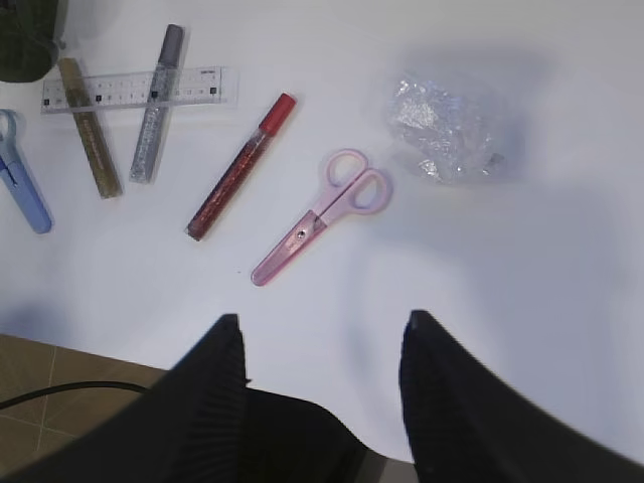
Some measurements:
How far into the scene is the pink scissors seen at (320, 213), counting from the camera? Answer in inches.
14.2 in
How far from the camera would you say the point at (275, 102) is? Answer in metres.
0.383 m
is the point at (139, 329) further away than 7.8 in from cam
yes
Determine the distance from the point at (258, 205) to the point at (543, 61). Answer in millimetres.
225 mm
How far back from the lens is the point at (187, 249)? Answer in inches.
15.2 in
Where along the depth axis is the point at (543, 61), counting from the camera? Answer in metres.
0.339 m
